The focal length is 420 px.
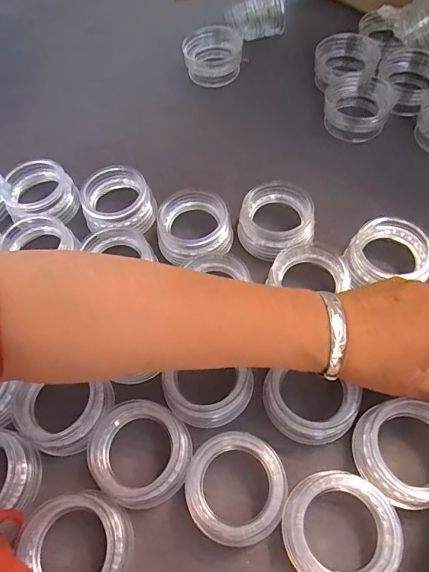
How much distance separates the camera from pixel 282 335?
0.245 metres

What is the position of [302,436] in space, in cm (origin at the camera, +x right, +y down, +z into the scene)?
(6.3, 10.7, 29.9)

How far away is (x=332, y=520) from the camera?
0.901ft

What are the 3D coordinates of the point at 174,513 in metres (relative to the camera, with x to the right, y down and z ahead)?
(-0.027, 0.153, 0.283)

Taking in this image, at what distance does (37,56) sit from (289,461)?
0.643 meters

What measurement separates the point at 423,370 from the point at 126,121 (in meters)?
0.800

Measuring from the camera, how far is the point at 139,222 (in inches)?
15.26

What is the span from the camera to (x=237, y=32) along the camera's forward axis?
522 mm

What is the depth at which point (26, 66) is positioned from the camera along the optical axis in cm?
62.0

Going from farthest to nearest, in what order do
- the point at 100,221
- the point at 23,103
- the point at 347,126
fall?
the point at 23,103 > the point at 347,126 > the point at 100,221

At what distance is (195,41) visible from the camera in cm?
50.5

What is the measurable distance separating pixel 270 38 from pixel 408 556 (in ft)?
1.858

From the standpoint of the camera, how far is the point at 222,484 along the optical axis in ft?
0.937

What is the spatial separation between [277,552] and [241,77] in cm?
48.8

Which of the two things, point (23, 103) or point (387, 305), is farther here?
point (23, 103)

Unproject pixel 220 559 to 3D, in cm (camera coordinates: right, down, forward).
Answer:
(0.4, 17.4, 26.9)

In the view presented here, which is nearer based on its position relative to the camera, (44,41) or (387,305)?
(387,305)

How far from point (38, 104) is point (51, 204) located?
1.412 feet

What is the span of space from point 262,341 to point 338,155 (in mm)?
276

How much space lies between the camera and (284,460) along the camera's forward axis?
0.291m

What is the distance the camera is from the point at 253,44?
543 mm

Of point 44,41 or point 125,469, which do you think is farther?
point 44,41

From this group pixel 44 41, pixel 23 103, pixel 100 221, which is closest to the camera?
pixel 100 221
